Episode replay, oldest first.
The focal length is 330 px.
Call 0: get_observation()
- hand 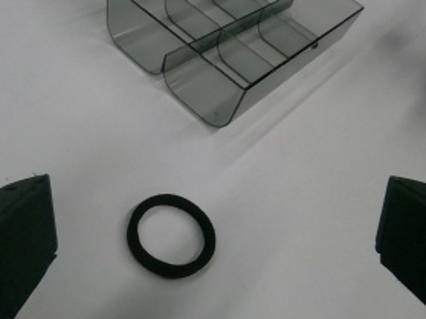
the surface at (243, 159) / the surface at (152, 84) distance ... 8.6 cm.
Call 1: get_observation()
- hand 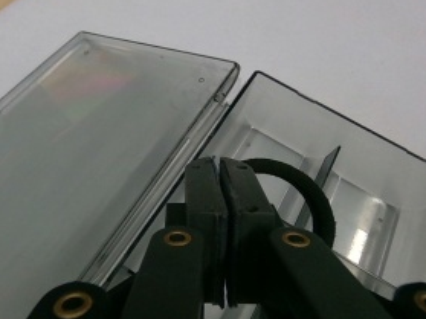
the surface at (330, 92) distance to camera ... 24.9 cm.
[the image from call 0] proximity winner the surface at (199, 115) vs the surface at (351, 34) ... The surface at (199, 115).
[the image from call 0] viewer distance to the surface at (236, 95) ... 20.1 cm.
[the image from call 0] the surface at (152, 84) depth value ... 23.9 cm.
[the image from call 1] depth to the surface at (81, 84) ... 21.2 cm.
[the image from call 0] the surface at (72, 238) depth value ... 16.6 cm.
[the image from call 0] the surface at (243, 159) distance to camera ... 22.8 cm.
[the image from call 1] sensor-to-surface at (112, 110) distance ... 20.7 cm.
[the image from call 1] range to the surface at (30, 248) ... 16.1 cm.
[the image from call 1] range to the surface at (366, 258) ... 19.2 cm.
